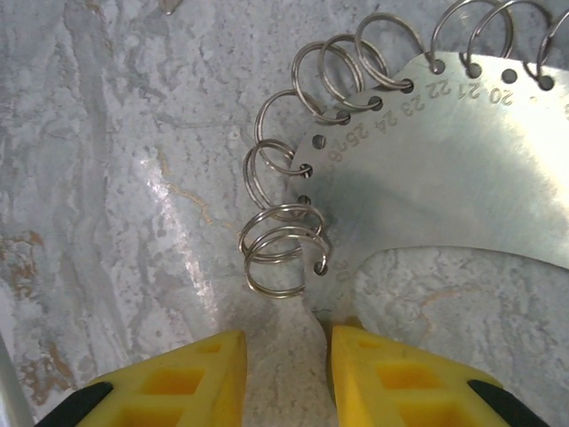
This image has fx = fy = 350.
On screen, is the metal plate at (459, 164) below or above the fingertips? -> Above
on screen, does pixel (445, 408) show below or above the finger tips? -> Below
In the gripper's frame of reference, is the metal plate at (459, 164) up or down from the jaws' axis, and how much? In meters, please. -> Up 0.043 meters
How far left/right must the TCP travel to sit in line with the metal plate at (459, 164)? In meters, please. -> Right 0.048 meters
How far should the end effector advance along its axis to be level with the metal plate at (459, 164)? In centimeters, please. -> About 2.4 centimeters
